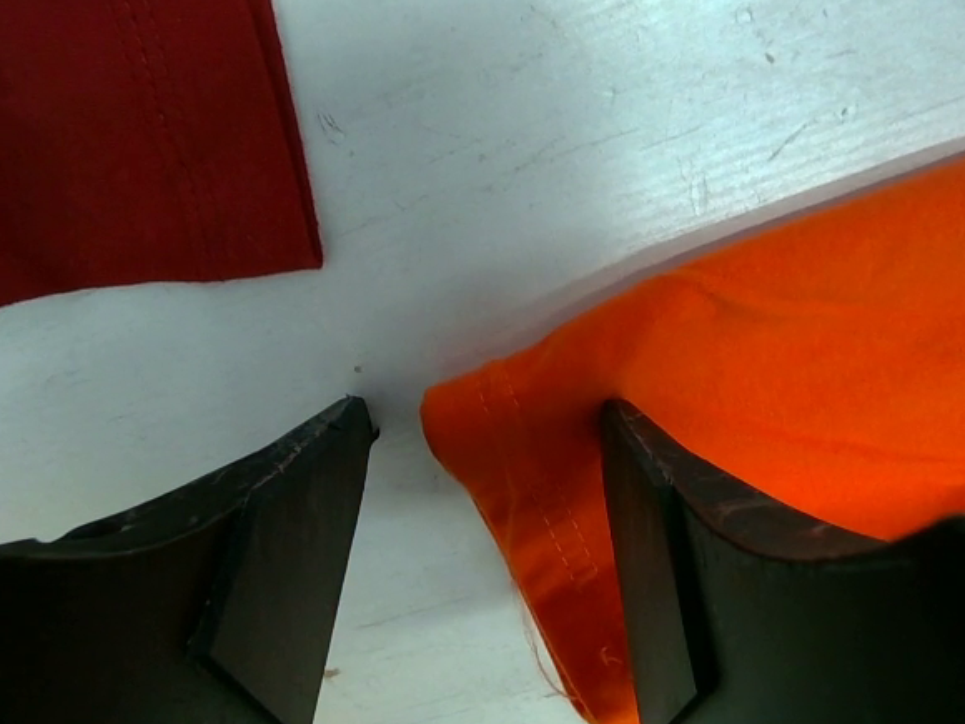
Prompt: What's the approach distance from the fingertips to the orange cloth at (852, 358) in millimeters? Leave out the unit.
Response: 7

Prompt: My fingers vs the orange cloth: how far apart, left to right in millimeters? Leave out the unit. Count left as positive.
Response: -82

